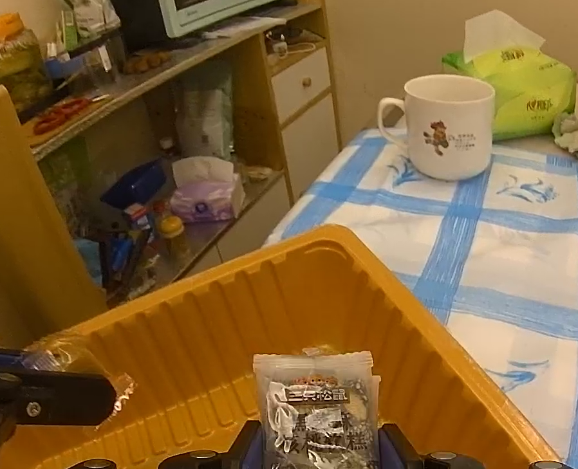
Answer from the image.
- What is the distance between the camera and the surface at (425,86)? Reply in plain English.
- The depth is 0.445 meters.
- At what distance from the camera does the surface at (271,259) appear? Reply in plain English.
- Maybe 0.273 meters.
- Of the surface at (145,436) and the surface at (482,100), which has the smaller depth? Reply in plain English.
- It's the surface at (145,436).
